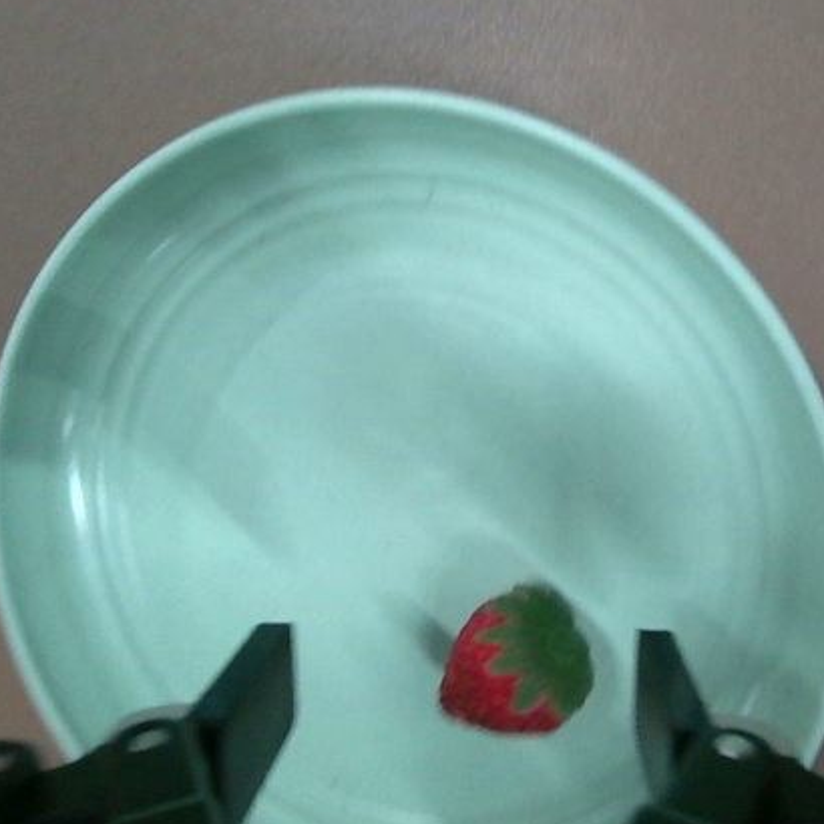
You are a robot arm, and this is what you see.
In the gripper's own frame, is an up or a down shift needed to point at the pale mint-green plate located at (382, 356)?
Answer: It's up.
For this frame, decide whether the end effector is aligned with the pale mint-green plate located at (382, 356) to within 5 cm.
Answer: No.
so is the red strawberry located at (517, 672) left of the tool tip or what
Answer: No.
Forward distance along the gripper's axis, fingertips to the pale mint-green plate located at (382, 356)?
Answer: 2.4 cm ahead.
